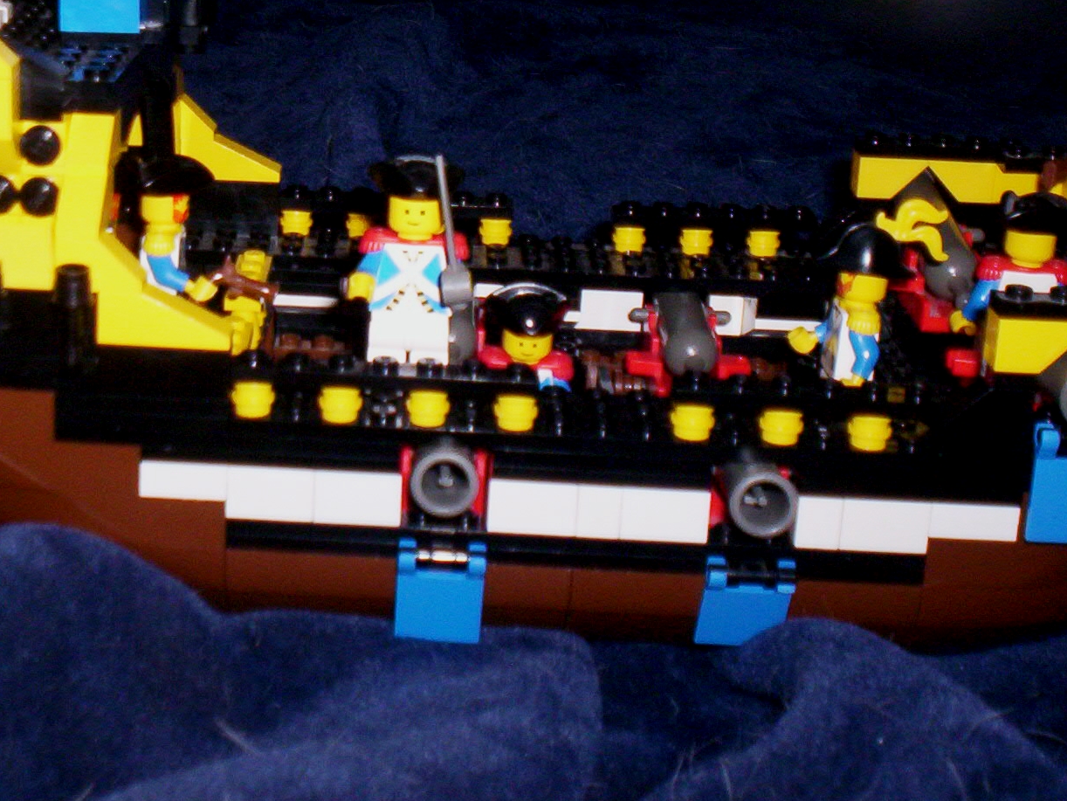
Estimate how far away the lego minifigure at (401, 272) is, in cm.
38.1
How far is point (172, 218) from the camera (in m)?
0.42
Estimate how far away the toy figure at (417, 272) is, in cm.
38.1
